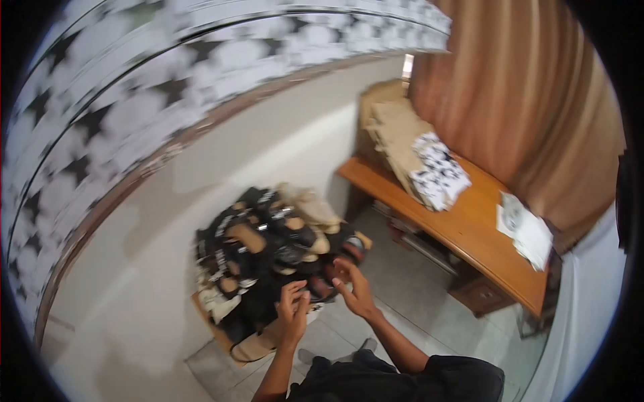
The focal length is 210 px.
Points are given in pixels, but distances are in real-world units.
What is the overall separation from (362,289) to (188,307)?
31.91 inches

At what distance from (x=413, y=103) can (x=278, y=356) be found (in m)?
1.521

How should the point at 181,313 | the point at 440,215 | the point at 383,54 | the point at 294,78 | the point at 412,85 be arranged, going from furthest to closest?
the point at 412,85, the point at 440,215, the point at 181,313, the point at 383,54, the point at 294,78

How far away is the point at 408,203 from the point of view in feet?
3.156

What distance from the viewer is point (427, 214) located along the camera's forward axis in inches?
36.30

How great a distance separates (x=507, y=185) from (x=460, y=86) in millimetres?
774

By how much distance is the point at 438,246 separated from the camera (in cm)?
142.3

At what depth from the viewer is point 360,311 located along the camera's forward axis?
39.4 cm

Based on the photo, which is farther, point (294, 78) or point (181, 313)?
point (181, 313)

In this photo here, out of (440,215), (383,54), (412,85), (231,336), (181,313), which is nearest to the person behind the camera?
(383,54)

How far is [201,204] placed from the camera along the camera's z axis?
0.646 meters

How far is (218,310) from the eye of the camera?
1.982 ft

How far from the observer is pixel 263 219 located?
64.8 centimetres

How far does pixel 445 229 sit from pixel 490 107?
32.28 inches

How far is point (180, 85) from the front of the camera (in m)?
0.163

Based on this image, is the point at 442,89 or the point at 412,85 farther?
the point at 412,85

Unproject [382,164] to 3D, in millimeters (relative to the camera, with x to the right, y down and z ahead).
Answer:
(347, -196, 1033)

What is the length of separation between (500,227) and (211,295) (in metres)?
1.399

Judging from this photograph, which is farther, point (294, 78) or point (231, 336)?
point (231, 336)

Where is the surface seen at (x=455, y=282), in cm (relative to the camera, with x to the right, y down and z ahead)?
(105.8, 61.3, 122.7)

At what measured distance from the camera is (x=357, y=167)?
1129 millimetres

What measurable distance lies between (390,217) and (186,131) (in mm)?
1662

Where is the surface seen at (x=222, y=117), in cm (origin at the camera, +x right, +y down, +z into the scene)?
(-11.0, -9.8, 20.9)
